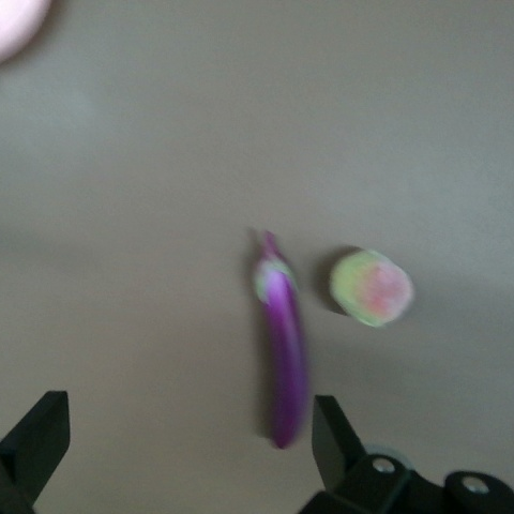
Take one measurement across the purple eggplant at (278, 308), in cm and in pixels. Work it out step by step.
Real size ~ 24.0 cm
Endpoints: (270, 232), (294, 440)
Size in the image = sqrt((294 - 270)**2 + (440 - 232)**2) = 209 px
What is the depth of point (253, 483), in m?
0.505
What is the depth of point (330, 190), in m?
0.438
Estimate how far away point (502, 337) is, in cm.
47.9
